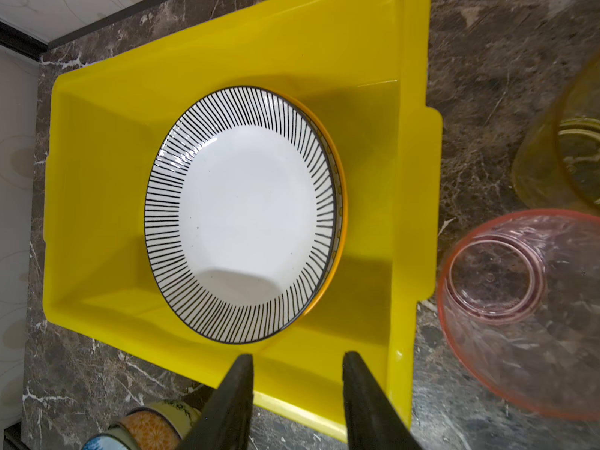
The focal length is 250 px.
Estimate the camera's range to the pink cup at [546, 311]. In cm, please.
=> 17.8 centimetres from the camera.
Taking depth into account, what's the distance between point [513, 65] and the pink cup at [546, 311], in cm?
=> 16.9 centimetres or so.
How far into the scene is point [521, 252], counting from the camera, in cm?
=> Approximately 18.3 centimetres.
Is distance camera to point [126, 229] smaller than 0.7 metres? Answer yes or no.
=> yes
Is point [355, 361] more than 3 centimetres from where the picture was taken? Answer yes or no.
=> yes
